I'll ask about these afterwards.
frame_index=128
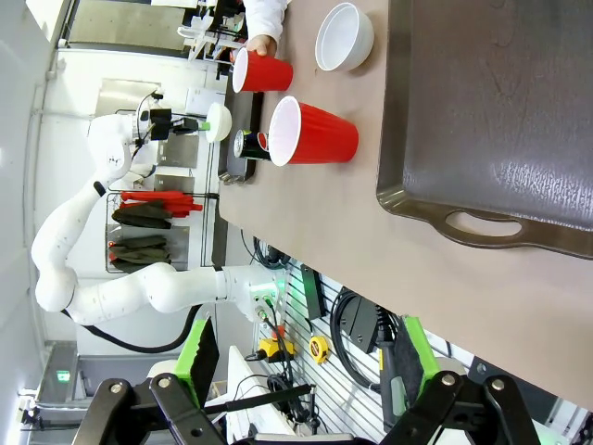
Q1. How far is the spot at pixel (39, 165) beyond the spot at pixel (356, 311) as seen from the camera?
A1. 7.5 feet.

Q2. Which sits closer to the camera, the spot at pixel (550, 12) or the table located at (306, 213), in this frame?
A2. The spot at pixel (550, 12).

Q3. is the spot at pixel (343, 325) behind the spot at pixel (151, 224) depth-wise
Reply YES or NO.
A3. NO.

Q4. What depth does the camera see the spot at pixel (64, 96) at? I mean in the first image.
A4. 9.6 feet.

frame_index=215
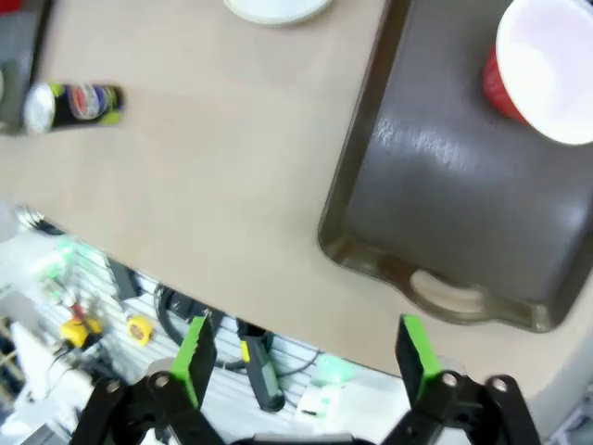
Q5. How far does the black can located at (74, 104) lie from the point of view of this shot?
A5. 0.9 feet.

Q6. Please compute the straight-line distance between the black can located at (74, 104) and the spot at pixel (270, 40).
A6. 0.7 feet.

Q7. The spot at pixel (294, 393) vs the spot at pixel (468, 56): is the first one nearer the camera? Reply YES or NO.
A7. NO.

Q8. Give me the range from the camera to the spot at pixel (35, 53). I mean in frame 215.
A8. 1.2 feet.

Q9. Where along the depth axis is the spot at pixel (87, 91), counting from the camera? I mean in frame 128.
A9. 10.0 feet.

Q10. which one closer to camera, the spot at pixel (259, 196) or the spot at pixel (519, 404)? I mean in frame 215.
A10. The spot at pixel (519, 404).

